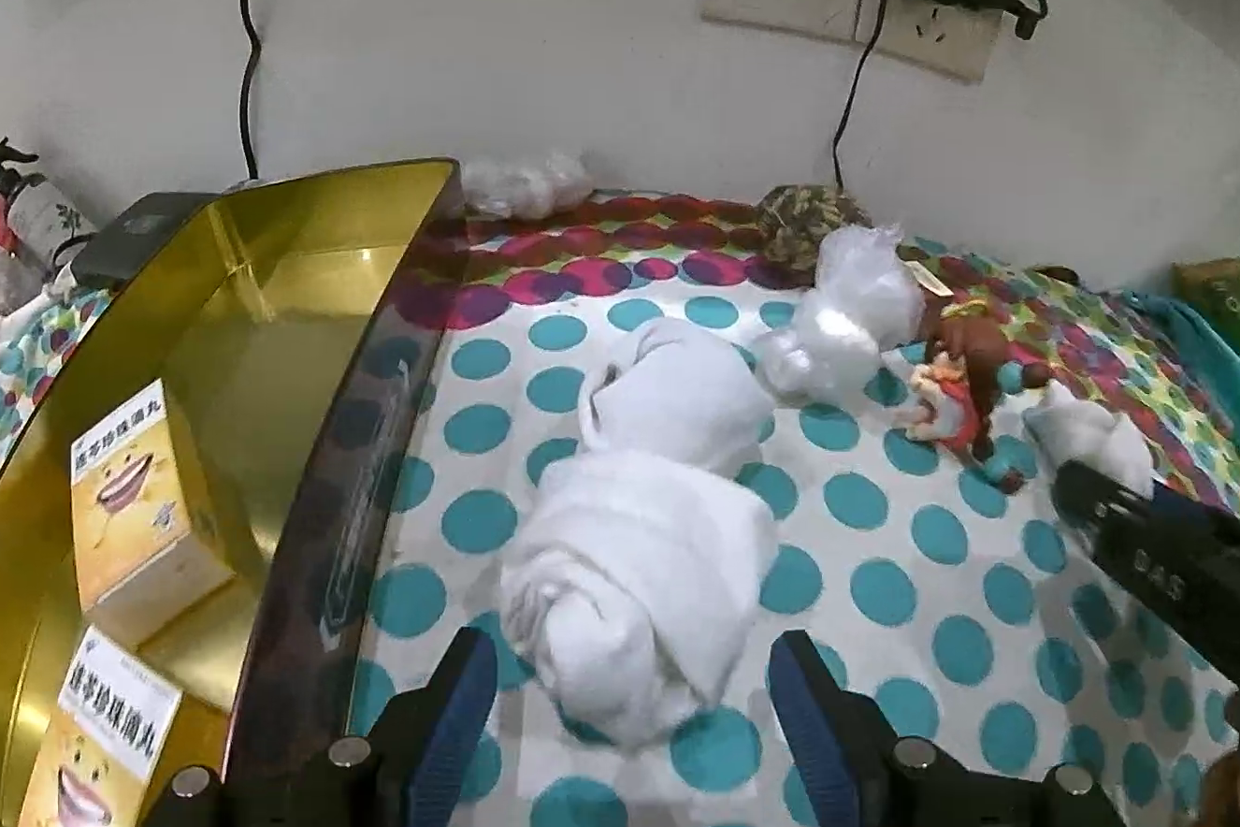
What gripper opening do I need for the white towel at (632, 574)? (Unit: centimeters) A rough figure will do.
6 cm, roughly.
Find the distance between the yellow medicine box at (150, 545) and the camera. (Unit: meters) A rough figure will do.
Close to 0.13 m.
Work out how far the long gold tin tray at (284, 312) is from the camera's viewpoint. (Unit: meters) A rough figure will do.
It's about 0.24 m away.
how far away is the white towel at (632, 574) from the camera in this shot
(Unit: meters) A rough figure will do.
Close to 0.12 m.
